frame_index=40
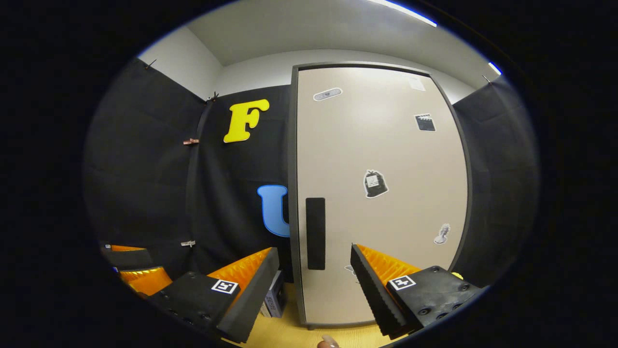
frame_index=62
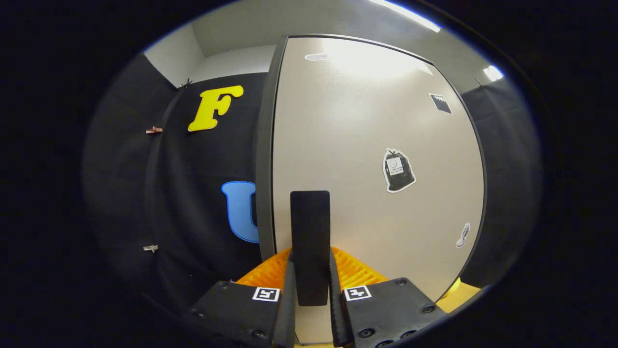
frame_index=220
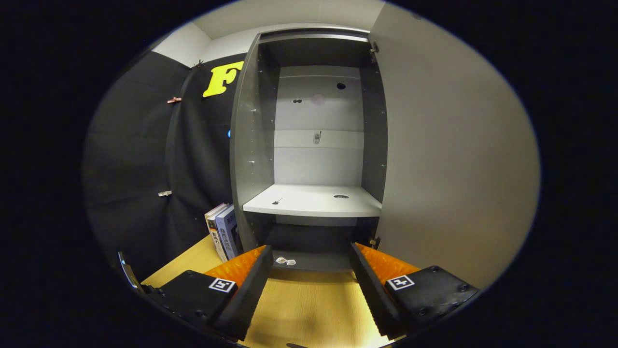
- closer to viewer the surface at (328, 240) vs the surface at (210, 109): The surface at (328, 240)
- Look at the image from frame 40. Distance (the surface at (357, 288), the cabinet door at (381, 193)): 23.3 cm
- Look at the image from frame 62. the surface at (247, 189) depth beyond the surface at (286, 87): 40.3 cm
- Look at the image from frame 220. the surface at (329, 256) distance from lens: 41.3 cm
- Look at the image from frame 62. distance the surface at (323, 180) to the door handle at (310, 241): 7.4 cm
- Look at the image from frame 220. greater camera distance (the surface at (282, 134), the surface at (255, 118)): The surface at (282, 134)
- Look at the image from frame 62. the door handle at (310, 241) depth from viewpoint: 10.0 cm
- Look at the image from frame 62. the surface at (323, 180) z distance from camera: 15.5 cm
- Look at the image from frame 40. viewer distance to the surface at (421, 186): 23.3 cm
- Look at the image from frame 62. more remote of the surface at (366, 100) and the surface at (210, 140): The surface at (210, 140)
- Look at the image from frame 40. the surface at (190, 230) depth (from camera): 68.1 cm
